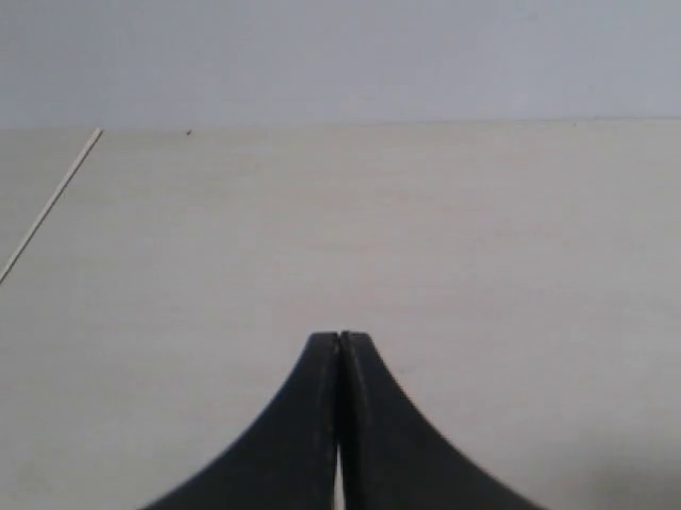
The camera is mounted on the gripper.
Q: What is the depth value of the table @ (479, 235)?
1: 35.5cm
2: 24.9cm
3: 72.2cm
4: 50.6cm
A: 4: 50.6cm
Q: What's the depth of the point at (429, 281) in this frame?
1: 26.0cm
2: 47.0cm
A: 2: 47.0cm
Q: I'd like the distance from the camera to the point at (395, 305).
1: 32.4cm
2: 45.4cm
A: 2: 45.4cm
